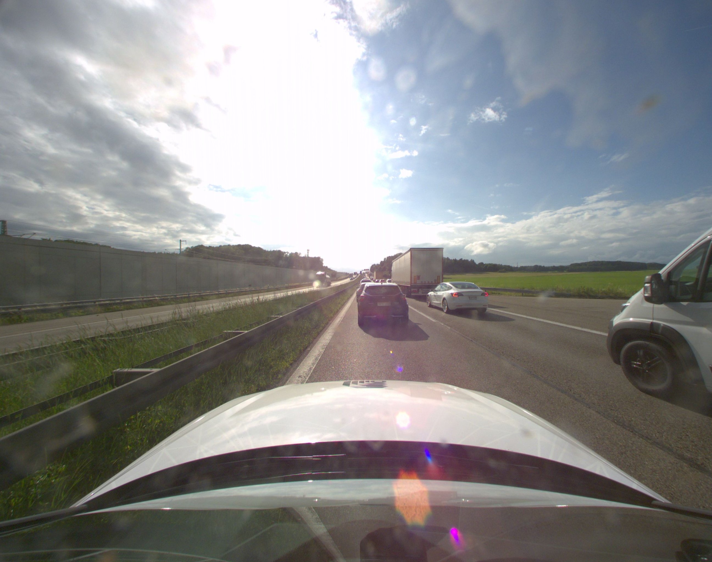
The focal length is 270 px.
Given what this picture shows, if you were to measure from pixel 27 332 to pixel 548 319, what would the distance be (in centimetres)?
2051

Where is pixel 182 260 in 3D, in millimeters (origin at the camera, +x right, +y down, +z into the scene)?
(-24442, -2559, 36504)

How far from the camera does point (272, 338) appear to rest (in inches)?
194

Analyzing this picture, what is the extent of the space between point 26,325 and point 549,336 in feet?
75.9

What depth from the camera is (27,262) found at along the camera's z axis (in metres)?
19.7

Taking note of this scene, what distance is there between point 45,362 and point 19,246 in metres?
26.2

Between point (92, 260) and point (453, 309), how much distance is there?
31.5m

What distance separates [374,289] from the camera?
8.89 m

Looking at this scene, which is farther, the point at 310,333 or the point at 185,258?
the point at 185,258

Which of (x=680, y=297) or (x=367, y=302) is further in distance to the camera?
(x=367, y=302)

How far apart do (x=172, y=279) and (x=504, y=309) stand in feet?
125

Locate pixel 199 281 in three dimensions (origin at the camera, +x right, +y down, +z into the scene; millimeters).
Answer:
(-24309, 327, 40087)

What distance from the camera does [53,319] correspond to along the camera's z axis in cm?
1570

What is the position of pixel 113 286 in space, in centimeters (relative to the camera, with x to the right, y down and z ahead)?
(-2445, 73, 2629)

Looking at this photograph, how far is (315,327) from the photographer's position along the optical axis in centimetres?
846

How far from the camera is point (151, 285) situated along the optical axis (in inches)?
1220

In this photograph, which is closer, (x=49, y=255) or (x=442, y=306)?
(x=442, y=306)

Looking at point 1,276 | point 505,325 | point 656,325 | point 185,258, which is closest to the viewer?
point 656,325

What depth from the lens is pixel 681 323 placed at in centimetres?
310

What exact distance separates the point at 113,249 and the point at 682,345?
36.8 metres

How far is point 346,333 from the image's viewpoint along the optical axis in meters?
7.95

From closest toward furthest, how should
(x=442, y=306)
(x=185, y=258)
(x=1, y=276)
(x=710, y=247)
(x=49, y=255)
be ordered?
1. (x=710, y=247)
2. (x=442, y=306)
3. (x=1, y=276)
4. (x=49, y=255)
5. (x=185, y=258)

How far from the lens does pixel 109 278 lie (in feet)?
85.0
